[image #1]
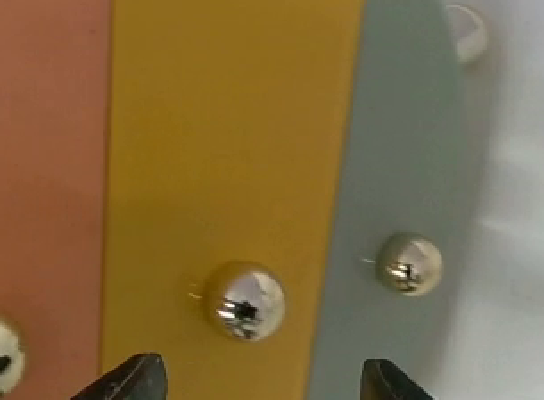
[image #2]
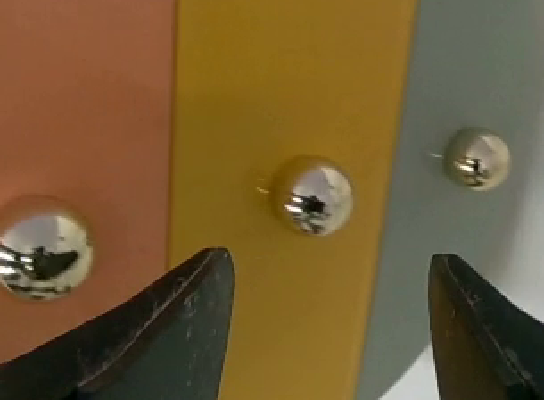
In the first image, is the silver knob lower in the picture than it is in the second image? yes
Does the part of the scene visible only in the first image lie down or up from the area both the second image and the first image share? up
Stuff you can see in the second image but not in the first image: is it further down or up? down
